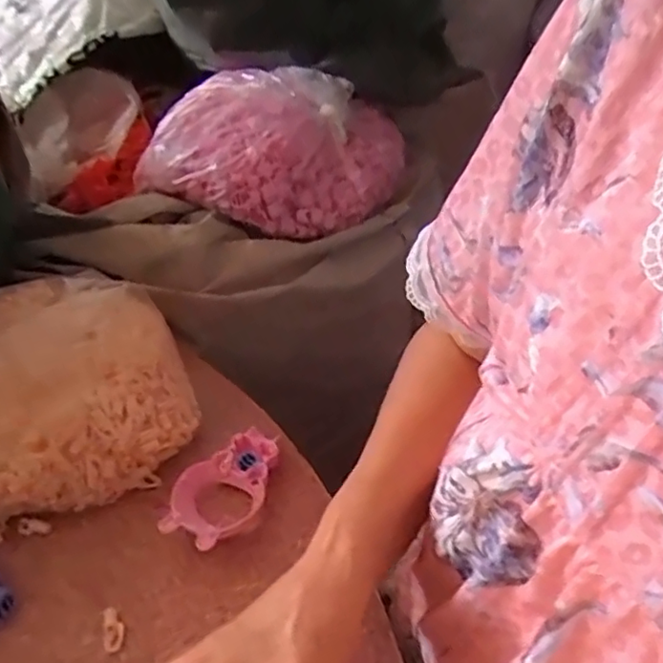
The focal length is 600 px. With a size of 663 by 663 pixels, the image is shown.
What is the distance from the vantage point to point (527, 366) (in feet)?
0.808

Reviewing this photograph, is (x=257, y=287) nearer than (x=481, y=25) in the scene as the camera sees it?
Yes

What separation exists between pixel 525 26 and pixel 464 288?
940mm

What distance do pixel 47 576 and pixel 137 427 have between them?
0.109 meters

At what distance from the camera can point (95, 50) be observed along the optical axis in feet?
3.003

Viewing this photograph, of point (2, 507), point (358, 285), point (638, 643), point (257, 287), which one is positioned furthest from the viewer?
point (358, 285)

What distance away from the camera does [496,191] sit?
275 millimetres

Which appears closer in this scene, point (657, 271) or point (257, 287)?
point (657, 271)

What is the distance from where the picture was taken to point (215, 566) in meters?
0.393

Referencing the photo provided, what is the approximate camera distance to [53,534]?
16.27 inches

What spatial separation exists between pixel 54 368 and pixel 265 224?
27.5cm

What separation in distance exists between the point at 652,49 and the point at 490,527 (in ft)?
0.647

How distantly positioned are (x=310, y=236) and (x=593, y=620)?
47.9 centimetres

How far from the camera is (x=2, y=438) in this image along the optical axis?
0.398 meters

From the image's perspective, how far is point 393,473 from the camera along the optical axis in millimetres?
331

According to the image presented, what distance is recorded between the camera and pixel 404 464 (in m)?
0.337

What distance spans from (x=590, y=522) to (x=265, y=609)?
0.455 feet

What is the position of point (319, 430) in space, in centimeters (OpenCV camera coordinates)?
(-1.5, 12.6, 76.4)

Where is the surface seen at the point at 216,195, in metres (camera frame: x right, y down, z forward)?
(-0.116, -0.138, 0.606)

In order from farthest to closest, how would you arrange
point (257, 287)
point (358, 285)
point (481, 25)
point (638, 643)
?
point (481, 25) > point (358, 285) > point (257, 287) > point (638, 643)

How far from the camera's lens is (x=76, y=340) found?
0.414m

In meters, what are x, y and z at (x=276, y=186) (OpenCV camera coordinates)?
(-0.056, -0.147, 0.609)

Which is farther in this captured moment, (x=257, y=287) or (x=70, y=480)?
(x=257, y=287)
